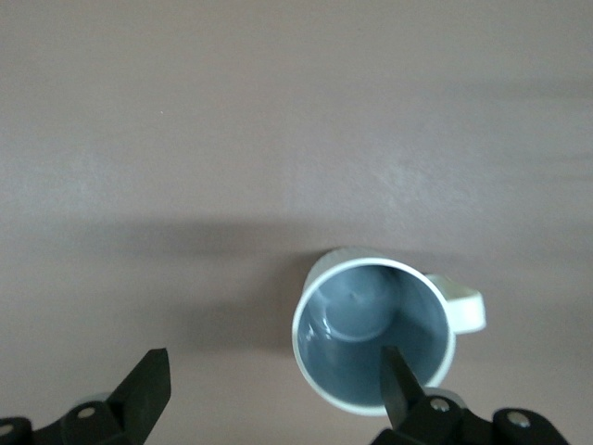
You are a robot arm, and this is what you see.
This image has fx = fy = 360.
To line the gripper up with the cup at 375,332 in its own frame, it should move 2.8 in right and 1.4 in down.
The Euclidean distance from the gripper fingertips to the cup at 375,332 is 5.2 in.
